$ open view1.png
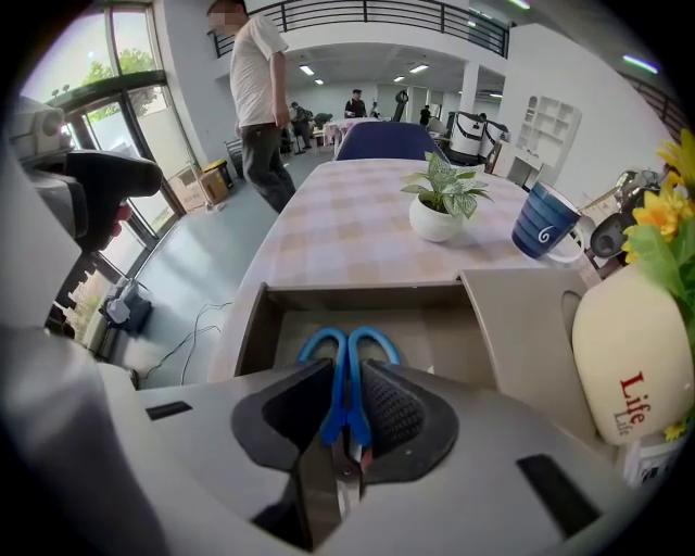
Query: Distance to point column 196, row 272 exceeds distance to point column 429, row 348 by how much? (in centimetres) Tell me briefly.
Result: Depth difference is 109.3 centimetres.
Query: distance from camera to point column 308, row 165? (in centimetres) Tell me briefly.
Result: That's 270.0 centimetres.
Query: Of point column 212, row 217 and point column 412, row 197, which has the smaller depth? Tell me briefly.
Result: Closer: point column 412, row 197
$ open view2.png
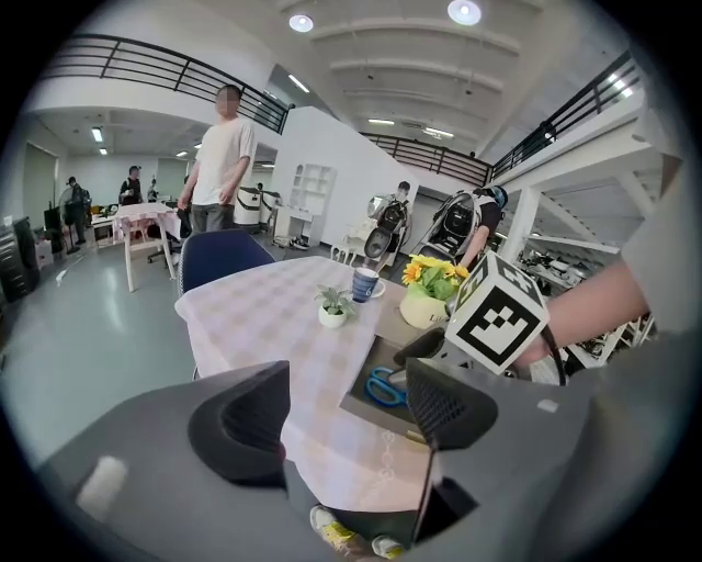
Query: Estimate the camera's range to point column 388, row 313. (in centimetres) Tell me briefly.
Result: Approximately 37.5 centimetres.
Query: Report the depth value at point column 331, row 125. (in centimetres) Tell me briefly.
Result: That's 304.8 centimetres.
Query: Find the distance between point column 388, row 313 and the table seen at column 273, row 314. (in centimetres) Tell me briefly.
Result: Just about 25.8 centimetres.
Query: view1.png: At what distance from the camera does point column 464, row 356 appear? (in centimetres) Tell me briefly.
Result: 9.9 centimetres.
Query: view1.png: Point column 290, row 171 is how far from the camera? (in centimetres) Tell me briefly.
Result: It's about 258.4 centimetres away.
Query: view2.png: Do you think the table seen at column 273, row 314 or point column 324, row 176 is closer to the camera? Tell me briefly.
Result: The table seen at column 273, row 314 is closer.
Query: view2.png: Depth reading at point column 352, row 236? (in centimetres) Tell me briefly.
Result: Looks like 345.5 centimetres.
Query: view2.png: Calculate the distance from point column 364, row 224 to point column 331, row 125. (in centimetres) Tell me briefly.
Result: Approximately 258.8 centimetres.
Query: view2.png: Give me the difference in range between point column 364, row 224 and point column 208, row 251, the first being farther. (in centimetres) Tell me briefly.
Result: It's 291.2 centimetres deeper.
